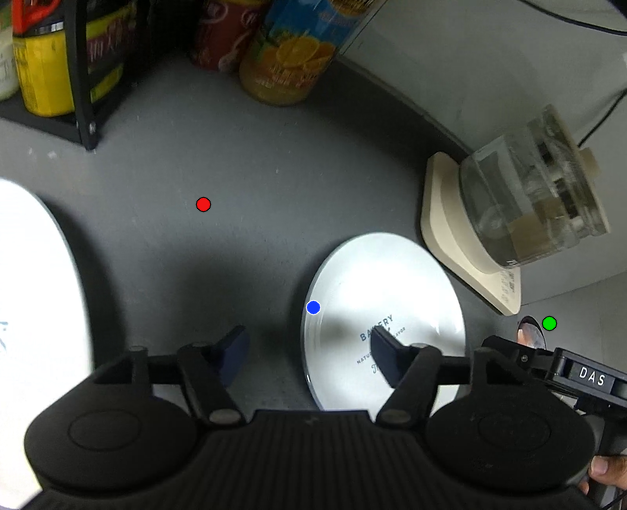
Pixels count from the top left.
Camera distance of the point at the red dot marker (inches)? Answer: The point at the red dot marker sits about 8 inches away.
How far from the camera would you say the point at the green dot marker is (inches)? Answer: Its depth is about 28 inches.
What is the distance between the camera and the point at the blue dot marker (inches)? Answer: Its depth is about 8 inches.
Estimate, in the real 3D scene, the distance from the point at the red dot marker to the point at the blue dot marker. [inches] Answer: Around 4 inches.
